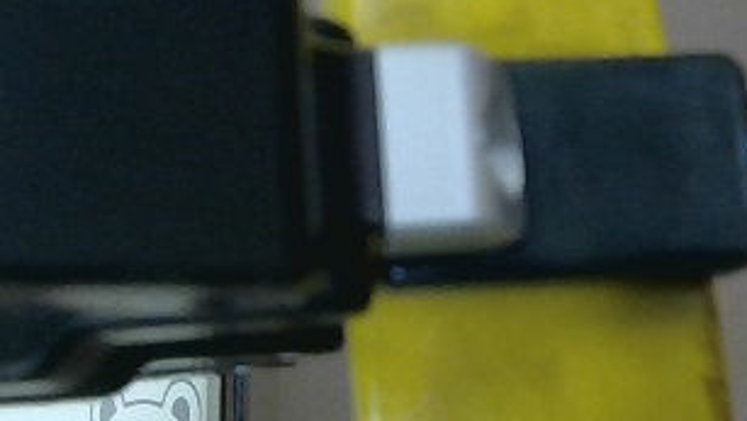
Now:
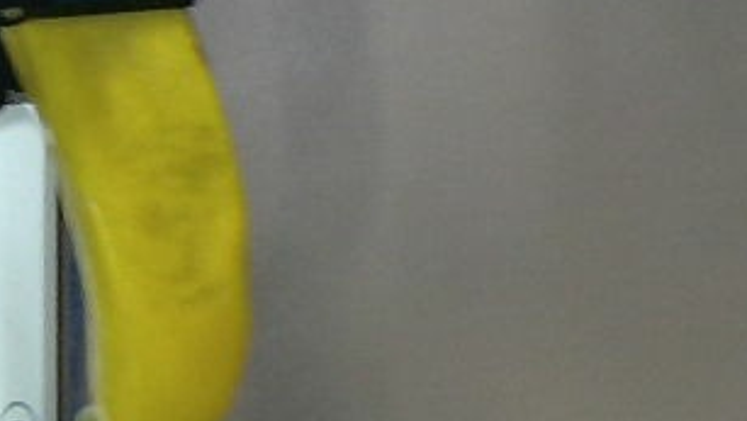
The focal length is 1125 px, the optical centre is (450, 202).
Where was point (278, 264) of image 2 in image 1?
hidden
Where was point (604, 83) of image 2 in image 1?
out of view
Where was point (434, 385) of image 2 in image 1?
hidden
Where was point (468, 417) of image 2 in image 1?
out of view
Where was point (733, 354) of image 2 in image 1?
out of view
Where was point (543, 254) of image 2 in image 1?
out of view
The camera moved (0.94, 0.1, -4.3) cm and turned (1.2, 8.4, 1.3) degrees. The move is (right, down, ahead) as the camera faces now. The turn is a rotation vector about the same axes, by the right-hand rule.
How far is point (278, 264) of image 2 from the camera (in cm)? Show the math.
Match in image 1: hidden, so can't triangulate
Estimated depth: about 47.1 cm
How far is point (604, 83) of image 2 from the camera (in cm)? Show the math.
Match in image 1: out of view, so can't triangulate
Estimated depth: about 39.0 cm
